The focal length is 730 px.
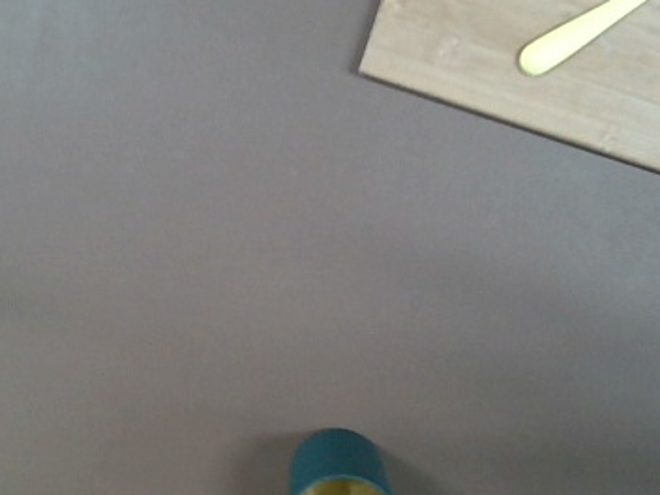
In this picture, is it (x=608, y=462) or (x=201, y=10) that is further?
(x=608, y=462)

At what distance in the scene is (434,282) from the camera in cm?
57.7

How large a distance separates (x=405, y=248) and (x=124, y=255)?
22.0cm

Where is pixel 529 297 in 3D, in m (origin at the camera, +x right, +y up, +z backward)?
(0.153, -0.040, -0.582)

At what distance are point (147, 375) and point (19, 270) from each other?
133mm

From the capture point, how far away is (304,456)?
1.837 ft

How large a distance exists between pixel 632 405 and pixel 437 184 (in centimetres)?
23.8

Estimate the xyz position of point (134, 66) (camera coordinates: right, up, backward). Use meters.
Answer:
(-0.148, 0.135, -0.546)

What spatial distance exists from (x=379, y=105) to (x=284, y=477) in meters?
0.31

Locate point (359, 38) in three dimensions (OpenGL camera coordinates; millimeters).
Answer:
(19, 151, -551)

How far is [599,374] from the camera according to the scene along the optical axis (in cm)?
59.3

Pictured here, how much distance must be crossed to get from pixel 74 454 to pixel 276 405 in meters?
0.18

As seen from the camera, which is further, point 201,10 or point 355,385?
point 355,385

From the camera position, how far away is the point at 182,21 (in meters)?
0.54

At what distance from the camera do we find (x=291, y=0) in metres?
0.55

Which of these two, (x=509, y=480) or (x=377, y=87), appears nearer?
(x=377, y=87)

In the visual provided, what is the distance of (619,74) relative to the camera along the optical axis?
54.9 cm

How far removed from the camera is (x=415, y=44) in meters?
0.54

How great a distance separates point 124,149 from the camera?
0.55 meters

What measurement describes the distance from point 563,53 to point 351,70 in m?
0.15

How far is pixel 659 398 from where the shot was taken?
598 mm
